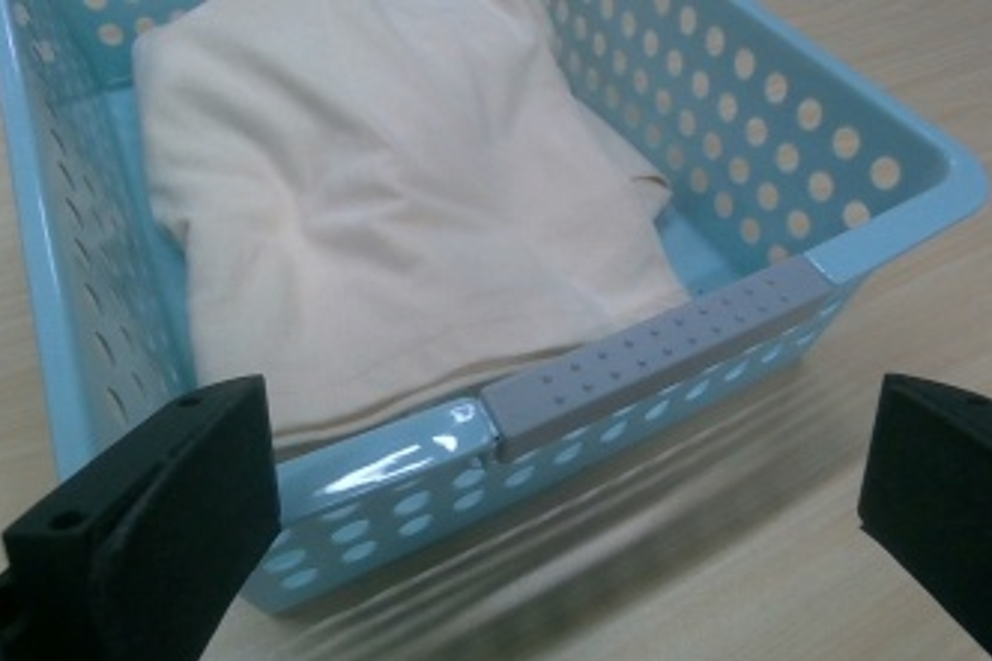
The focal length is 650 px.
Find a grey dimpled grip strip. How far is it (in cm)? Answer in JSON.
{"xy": [596, 381], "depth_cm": 11.9}
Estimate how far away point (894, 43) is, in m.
0.362
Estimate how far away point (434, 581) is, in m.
0.179
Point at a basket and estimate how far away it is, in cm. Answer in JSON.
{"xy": [817, 177], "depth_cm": 20.0}
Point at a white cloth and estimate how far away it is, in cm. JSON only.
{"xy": [401, 210], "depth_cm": 21.8}
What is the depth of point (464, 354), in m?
0.185
